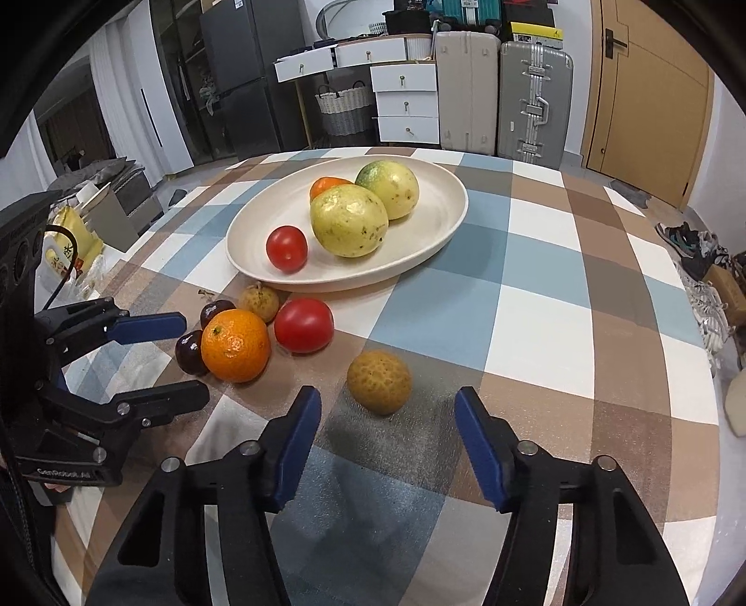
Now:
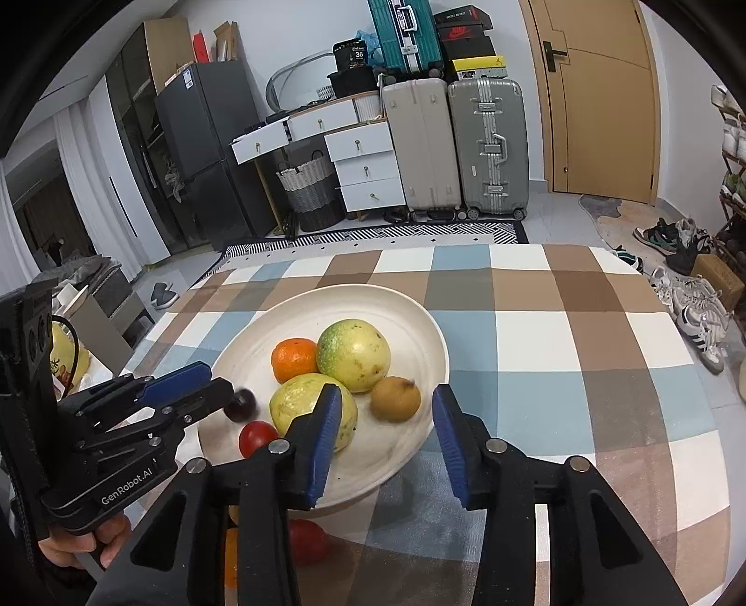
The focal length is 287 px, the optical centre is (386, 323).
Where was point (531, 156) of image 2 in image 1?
[571, 130]
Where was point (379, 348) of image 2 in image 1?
[413, 179]
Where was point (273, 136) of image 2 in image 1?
[318, 62]
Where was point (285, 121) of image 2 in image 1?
[332, 48]
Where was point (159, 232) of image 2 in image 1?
[185, 143]
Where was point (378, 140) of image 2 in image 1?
[423, 79]
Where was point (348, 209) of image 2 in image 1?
[382, 139]
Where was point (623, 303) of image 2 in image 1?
[625, 227]
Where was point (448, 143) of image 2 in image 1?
[491, 96]
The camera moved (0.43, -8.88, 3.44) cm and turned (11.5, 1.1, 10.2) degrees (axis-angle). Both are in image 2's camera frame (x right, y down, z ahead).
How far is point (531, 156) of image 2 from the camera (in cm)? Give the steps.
In image 1: (571, 130)
Lens distortion: too large to triangulate
Depth by eye ≈ 186.5 cm
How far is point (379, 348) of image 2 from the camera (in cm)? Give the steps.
In image 1: (413, 179)
Lens distortion: too large to triangulate
Depth by eye ≈ 19.8 cm
